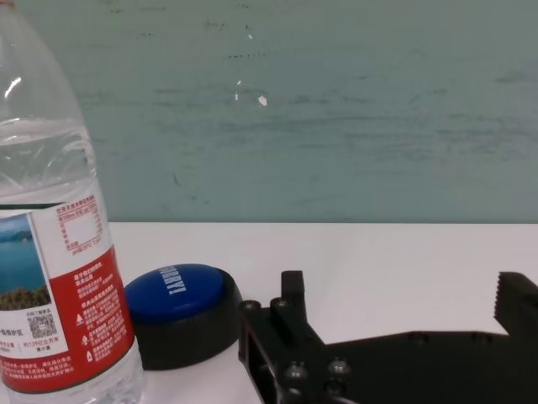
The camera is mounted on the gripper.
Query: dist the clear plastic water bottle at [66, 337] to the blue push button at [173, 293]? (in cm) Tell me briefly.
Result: Around 8.5 cm.
